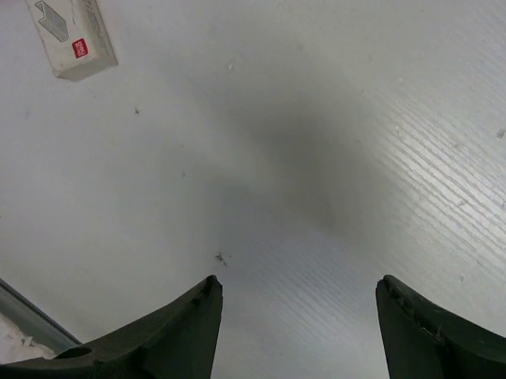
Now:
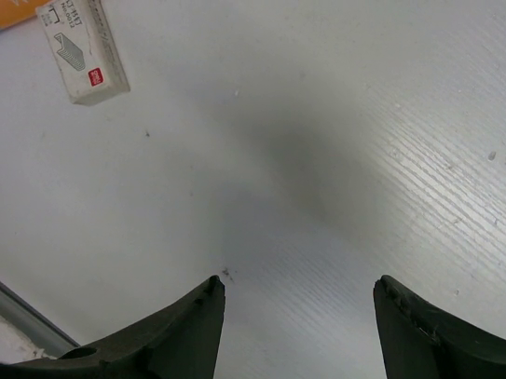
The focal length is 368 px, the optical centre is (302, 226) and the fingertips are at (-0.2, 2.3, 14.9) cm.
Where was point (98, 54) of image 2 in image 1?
[82, 23]
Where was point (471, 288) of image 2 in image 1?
[477, 274]
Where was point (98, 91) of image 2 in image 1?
[83, 64]
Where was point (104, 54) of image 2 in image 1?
[89, 24]
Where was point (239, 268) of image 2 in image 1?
[234, 253]
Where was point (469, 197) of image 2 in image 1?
[475, 178]
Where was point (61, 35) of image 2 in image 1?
[43, 3]
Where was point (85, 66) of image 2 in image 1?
[68, 37]
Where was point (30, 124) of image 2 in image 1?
[13, 100]
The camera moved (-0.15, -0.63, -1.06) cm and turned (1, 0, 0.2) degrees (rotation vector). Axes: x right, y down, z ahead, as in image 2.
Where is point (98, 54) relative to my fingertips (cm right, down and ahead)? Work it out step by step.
Match in image 1: (82, 23)
Lens distortion: small
Corrected for the turn = (82, 23) rotated by (-1, 0, -0.2) degrees = (83, 32)
Shift in y = 32 − 54 = -22 px
Pixels from centre = 32 − 226 = -194 px
Depth = (focal length × move down − pixels from centre × move ahead) / shift = (368 × (-0.63) − (-194) × (-1.06)) / (-22) = (-231.84 − 205.64) / (-22) = -437.48 / (-22) = 19.9 cm
Right of the camera ≈ -11.2 cm
Down from the camera ≈ -9.4 cm
From the fingertips = (right, down, depth) − fingertips = (-11.2, -9.4, 19.9) − (-0.2, 2.3, 14.9) = (-11.0, -11.7, 5.0) cm
Between the fingers? no
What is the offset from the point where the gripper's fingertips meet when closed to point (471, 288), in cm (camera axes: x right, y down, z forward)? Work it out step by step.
Match in image 1: (477, 274)
Lens distortion: small
Corrected for the turn = (477, 274) rotated by (-1, 0, -0.2) degrees = (478, 280)
Shift in y = 280 − 288 = -8 px, too small to triangulate
Depth ≈ 20.9 cm
Right of the camera = (x − centre x) × depth / focal length = (471 − 302) × 20.9 / 368 = 9.6 cm
Down from the camera = (y − centre y) × depth / focal length = (288 − 226) × 20.9 / 368 = 3.5 cm
From the fingertips = (right, down, depth) − fingertips = (9.6, 3.5, 20.9) − (-0.2, 2.3, 14.9) = (9.8, 1.2, 6.0) cm
Between the fingers? no
